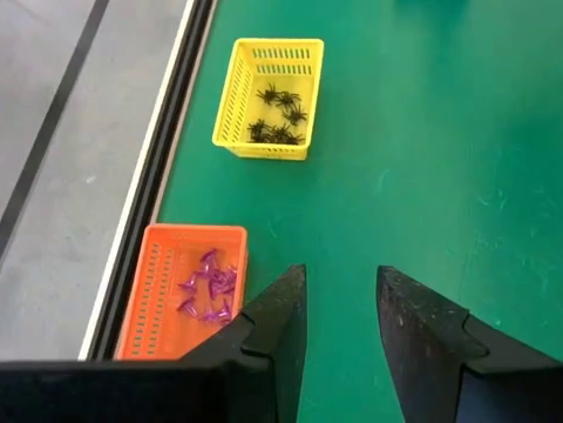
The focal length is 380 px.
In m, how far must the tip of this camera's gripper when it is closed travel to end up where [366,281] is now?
0.319

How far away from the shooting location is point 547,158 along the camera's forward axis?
0.419m

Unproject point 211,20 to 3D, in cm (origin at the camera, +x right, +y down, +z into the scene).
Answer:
(-10.5, -28.9, 58.5)

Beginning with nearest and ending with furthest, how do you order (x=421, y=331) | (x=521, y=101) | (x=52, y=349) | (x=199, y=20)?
(x=421, y=331) < (x=521, y=101) < (x=199, y=20) < (x=52, y=349)

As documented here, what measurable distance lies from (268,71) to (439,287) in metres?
0.351

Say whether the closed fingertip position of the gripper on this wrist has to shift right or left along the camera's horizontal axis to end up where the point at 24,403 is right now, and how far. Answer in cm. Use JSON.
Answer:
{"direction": "left", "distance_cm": 4.2}

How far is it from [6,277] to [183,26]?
134.3 cm

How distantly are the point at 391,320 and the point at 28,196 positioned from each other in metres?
1.806

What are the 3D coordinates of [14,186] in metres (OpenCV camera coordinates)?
(-1.075, -0.102, 1.605)

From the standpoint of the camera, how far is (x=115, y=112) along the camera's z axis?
1.625 m

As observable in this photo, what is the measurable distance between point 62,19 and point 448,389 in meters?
2.341

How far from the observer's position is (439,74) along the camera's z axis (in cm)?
48.2

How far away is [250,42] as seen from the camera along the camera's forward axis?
483mm

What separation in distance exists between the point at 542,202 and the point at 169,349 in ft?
1.461

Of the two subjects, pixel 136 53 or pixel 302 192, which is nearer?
pixel 302 192

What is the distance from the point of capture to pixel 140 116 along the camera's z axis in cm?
158.5

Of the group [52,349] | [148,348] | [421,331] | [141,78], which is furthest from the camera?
[141,78]

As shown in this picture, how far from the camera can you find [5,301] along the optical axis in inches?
56.40

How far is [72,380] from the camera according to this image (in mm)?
36

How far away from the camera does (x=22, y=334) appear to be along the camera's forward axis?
137.3 centimetres

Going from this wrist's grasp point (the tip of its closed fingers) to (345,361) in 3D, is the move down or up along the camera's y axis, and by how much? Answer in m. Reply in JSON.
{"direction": "down", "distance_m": 0.135}

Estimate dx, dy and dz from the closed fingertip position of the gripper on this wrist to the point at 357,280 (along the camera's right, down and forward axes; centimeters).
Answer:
(6.6, 5.5, 30.6)

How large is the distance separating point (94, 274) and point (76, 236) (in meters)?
0.175

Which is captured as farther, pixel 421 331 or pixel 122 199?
pixel 122 199

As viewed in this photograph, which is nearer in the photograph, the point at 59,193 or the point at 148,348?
the point at 148,348

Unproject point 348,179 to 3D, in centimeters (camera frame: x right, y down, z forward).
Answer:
(8.2, -3.9, 45.6)

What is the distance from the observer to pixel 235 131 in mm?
487
